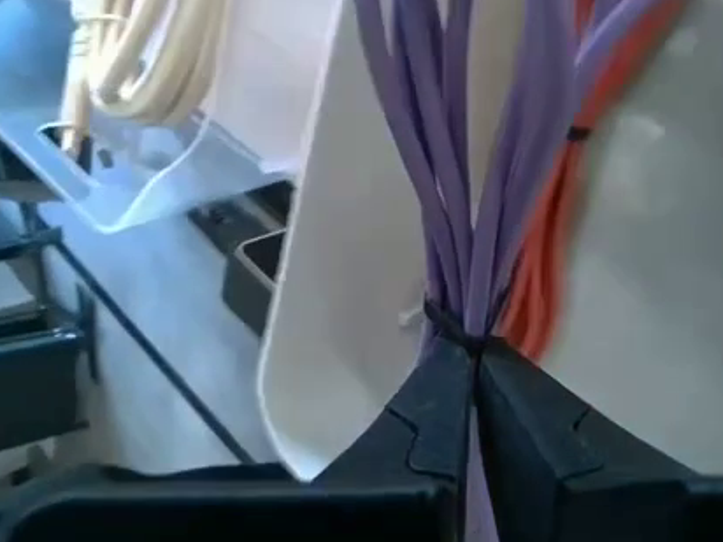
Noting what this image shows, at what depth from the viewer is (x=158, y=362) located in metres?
2.196

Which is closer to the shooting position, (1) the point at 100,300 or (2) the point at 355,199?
(2) the point at 355,199

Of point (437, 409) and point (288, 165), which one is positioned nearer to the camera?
point (437, 409)

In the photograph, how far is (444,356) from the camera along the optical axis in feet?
0.306

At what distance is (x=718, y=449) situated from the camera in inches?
6.19

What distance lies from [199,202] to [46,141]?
83mm

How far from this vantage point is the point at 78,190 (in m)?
0.234

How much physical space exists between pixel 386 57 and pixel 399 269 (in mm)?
89

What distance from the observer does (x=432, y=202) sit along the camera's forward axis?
108 mm

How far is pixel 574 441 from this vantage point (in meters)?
0.064

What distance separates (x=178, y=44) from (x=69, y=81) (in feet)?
0.320

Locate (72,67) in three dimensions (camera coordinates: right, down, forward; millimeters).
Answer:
(-125, -89, 259)

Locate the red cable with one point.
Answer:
(553, 244)

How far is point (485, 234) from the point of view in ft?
0.339

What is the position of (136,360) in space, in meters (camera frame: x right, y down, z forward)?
(-0.861, 0.345, 2.301)

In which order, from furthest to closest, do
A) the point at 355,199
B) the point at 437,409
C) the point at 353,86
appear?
the point at 355,199, the point at 353,86, the point at 437,409

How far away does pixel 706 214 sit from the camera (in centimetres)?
14.8

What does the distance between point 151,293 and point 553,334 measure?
2.085m
